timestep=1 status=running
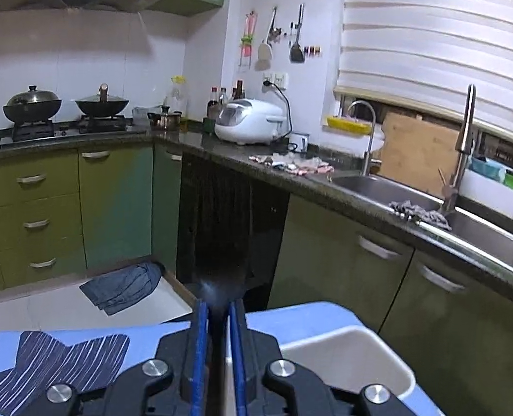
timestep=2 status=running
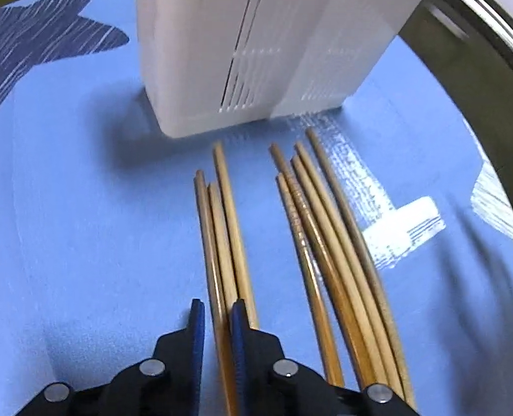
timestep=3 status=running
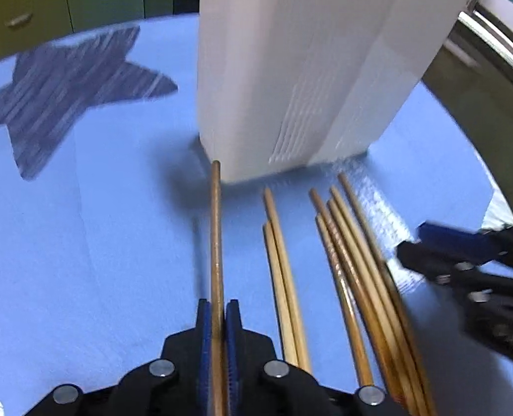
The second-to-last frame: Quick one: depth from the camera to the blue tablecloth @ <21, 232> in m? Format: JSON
{"result_m": 0.12}
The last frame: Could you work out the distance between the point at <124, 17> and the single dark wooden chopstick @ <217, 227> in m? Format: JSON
{"result_m": 1.66}
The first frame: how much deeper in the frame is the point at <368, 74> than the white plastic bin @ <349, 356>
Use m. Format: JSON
{"result_m": 1.10}
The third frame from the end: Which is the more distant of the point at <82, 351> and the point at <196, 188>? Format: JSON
{"result": "point at <196, 188>"}
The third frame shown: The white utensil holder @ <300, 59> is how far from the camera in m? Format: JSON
{"result_m": 0.12}
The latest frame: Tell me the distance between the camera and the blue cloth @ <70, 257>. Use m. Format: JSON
{"result_m": 0.15}
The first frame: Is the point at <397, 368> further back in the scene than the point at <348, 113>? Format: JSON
{"result": false}
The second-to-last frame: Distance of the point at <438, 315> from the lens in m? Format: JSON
{"result_m": 0.17}
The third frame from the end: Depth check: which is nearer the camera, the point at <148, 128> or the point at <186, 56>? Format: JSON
{"result": "point at <148, 128>"}
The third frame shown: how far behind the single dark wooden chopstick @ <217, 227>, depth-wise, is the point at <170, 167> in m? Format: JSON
{"result_m": 0.05}
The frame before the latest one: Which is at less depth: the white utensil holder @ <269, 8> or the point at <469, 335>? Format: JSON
{"result": "white utensil holder @ <269, 8>"}
